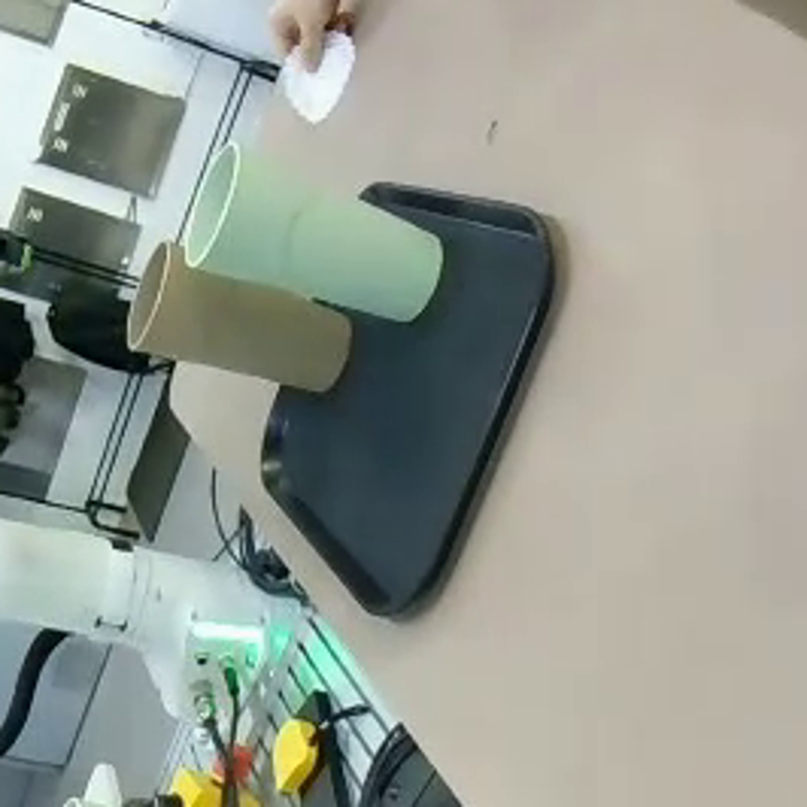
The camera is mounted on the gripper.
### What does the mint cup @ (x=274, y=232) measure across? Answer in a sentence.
A gripper closing on the mint cup @ (x=274, y=232) needs an opening of about 72 millimeters.

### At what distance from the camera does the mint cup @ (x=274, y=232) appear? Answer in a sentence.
The camera is separated from the mint cup @ (x=274, y=232) by 669 millimeters.

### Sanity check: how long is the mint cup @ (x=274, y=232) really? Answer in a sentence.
Tip to tip, the mint cup @ (x=274, y=232) measures about 174 millimeters.

